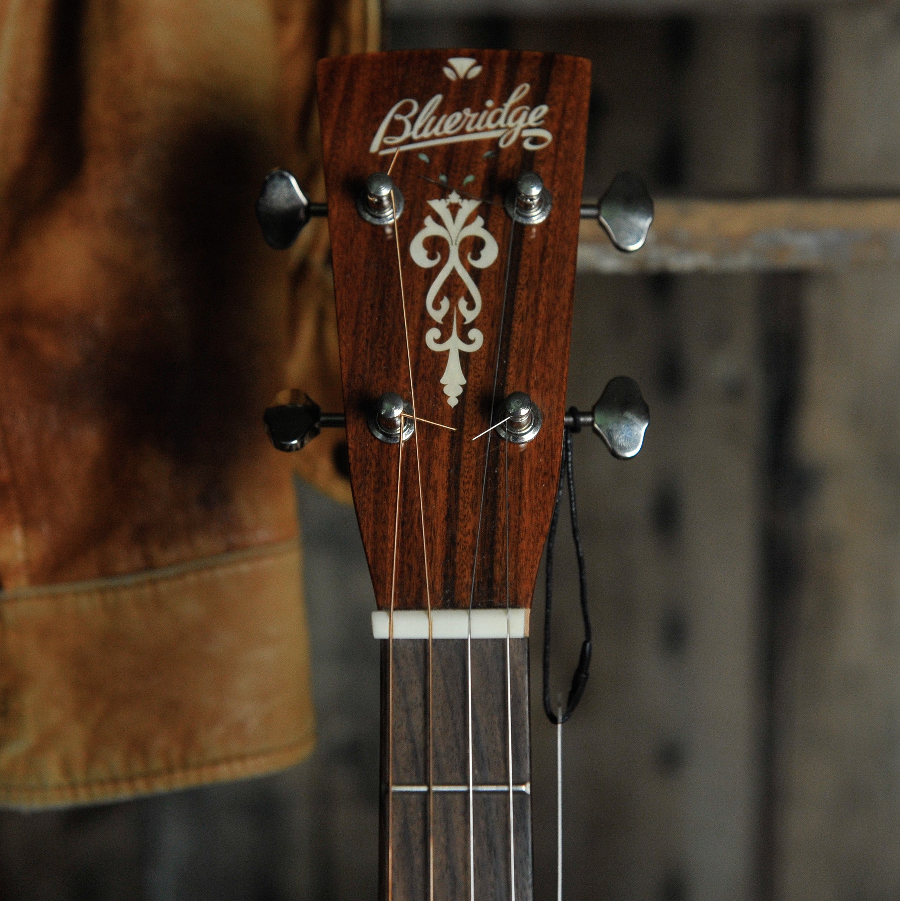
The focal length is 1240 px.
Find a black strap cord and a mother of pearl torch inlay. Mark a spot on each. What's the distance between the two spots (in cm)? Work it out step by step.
Black strap cord: at (582, 586), depth ≈ 28.0 cm
Mother of pearl torch inlay: at (454, 265), depth ≈ 26.4 cm
Offset in the image plane ≈ 7.6 cm
Depth offset = 28.0 − 26.4 = 1.6 cm
Distance = √(offset in the image plane² + depth offset²) = √(7.6² + 1.6²) = 7.8 cm
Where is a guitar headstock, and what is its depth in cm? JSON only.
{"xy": [453, 307], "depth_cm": 26.4}
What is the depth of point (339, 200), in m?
0.265
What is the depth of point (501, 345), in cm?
26.4
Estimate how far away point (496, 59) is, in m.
0.266
